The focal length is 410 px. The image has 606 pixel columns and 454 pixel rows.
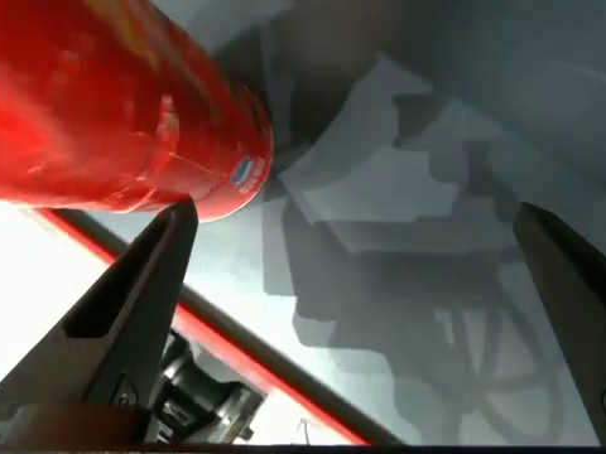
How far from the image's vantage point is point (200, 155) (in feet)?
0.426

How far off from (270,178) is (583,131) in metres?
0.159

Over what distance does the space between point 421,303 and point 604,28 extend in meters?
0.169

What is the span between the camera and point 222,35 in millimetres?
223

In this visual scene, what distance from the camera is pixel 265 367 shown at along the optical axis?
0.205 m

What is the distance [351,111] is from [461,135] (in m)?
0.057

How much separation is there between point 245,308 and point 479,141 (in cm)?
14.4

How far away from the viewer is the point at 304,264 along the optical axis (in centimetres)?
20.6

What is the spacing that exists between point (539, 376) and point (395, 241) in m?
0.094

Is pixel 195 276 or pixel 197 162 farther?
pixel 195 276

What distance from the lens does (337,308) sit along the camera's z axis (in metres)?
0.203

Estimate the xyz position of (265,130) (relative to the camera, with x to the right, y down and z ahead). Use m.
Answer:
(-0.018, -0.047, 0.200)

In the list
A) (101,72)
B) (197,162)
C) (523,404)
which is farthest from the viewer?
(523,404)

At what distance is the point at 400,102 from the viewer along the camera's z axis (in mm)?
207

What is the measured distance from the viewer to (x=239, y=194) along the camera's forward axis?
0.186 meters

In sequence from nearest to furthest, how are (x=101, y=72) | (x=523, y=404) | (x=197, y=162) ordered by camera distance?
1. (x=101, y=72)
2. (x=197, y=162)
3. (x=523, y=404)

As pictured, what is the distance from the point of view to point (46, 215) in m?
0.222

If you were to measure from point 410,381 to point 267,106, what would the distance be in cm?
15.6

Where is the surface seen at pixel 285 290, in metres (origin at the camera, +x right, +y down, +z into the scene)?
(-0.008, 0.032, 0.206)

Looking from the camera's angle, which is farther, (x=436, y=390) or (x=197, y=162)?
(x=436, y=390)

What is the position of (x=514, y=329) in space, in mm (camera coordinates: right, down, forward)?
(102, 50, 192)

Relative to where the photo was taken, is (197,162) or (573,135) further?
(573,135)

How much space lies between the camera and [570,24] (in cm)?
20.1
